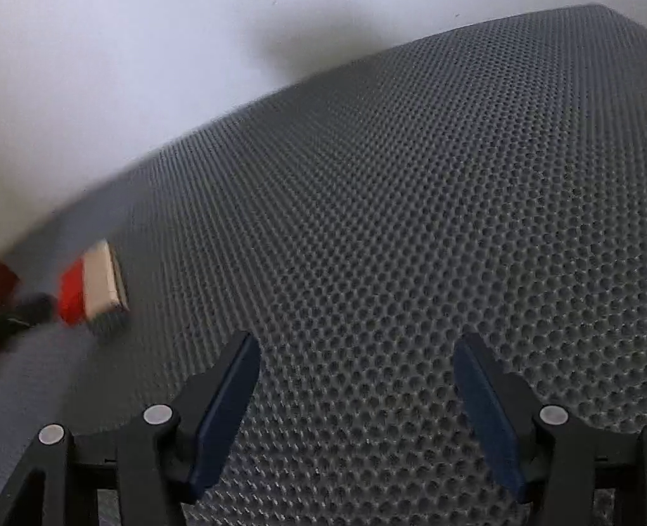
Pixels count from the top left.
### From this vantage point, how far off is the mat at pixel [488, 208]? Use cm. Format: JSON
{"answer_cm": 18.4}

### what depth is the red block at pixel [72, 293] at
Use cm. Format: JSON
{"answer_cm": 28.2}

### Is the spot at [63, 329] nearer to the point the photo was taken from than the spot at [391, 440]? Format: JSON
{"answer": false}

